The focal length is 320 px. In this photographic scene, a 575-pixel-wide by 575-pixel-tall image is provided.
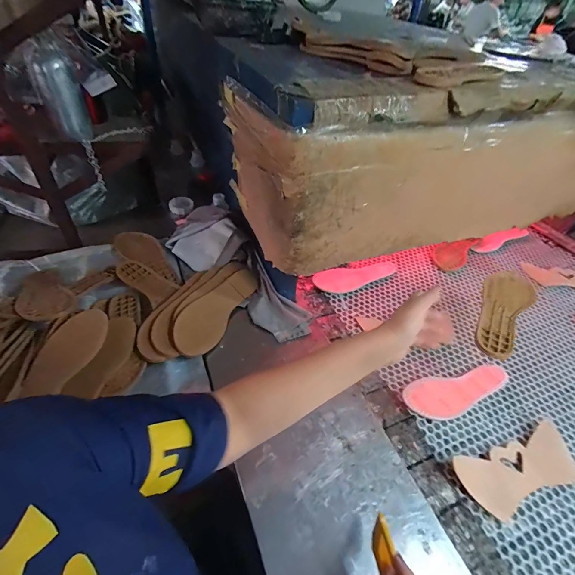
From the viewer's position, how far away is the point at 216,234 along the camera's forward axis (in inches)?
31.58

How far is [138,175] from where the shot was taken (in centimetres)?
101.7

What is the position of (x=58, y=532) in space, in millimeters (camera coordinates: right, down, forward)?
(-136, 146, 192)

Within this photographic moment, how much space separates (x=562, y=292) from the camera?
82.4 centimetres

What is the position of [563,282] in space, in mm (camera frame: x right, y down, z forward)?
(741, -14, 868)

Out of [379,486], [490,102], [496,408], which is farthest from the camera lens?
[496,408]

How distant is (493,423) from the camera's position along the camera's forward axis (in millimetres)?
567

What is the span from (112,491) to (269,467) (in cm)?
28.1

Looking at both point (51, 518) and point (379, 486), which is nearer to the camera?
point (51, 518)

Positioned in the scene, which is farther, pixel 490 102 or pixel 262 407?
pixel 490 102

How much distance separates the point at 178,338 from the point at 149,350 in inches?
2.15

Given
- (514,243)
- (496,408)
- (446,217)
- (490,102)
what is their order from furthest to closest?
(514,243), (446,217), (496,408), (490,102)

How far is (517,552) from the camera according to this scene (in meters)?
0.44

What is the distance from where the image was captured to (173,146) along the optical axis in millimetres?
1194

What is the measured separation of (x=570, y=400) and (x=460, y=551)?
0.38 m

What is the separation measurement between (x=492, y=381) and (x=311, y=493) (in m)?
0.40

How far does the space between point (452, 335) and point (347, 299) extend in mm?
240

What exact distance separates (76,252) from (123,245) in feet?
0.33

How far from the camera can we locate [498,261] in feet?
2.98

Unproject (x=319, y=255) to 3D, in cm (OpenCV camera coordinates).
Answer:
(6.1, -6.1, 60.1)

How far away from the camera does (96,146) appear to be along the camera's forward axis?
788 mm

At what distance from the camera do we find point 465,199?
2.202 ft

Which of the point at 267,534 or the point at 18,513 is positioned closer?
the point at 18,513
